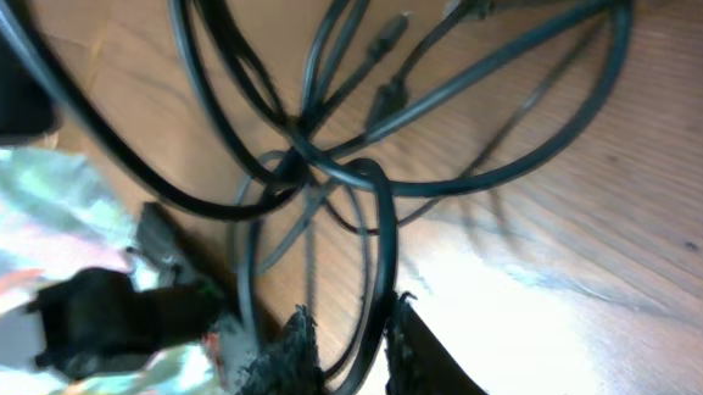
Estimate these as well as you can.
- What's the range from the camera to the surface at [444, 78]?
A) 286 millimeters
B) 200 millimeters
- A
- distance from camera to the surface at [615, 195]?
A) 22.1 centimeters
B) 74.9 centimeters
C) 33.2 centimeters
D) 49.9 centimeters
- A
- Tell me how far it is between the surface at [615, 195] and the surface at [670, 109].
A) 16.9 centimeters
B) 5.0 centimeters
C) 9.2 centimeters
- B
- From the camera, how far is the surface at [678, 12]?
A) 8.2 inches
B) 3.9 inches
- A
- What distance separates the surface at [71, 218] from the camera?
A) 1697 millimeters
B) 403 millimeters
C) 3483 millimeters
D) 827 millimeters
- D
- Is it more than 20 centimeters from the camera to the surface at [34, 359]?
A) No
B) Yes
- B
